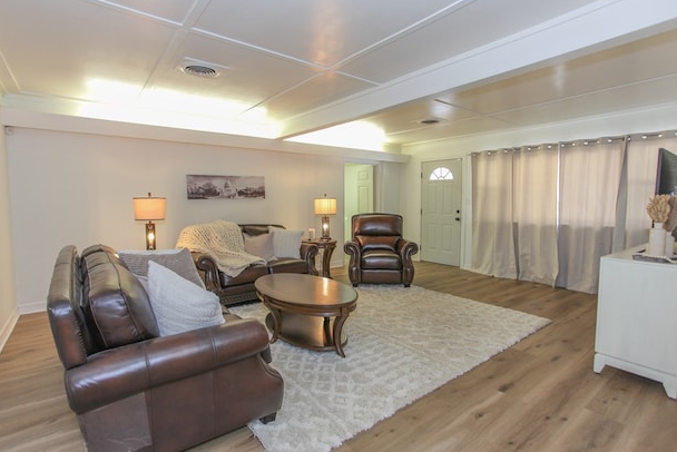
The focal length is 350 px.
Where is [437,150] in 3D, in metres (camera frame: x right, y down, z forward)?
(1.91, -1.46, 6.75)

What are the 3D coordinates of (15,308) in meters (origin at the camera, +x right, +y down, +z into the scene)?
(-3.39, 0.87, 3.62)

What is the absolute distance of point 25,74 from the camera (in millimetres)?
3130

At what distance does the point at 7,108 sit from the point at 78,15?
2.24 metres

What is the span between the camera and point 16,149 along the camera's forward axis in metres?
3.68

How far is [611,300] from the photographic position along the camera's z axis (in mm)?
2548

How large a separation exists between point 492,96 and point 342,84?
170 cm

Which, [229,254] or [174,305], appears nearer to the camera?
[174,305]

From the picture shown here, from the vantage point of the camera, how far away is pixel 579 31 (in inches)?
82.5

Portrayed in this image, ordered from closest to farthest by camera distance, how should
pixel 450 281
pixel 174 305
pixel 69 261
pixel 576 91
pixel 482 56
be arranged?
pixel 174 305, pixel 69 261, pixel 482 56, pixel 576 91, pixel 450 281

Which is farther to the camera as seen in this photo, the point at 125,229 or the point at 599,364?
the point at 125,229

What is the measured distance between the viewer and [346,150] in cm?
617

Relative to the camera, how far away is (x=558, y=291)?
4853 millimetres

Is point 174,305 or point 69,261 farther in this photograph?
point 69,261

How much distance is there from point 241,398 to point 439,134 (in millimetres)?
5309

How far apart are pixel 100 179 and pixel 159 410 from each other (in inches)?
139

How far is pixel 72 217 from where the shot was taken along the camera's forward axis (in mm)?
3993

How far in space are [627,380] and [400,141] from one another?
5.17 metres

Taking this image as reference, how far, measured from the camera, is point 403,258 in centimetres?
486

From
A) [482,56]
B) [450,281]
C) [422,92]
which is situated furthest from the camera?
[450,281]

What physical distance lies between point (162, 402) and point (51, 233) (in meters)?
3.40

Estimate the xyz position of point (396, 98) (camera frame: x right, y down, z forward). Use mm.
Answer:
(551, -1201, 3275)

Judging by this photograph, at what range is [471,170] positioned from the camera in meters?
6.17
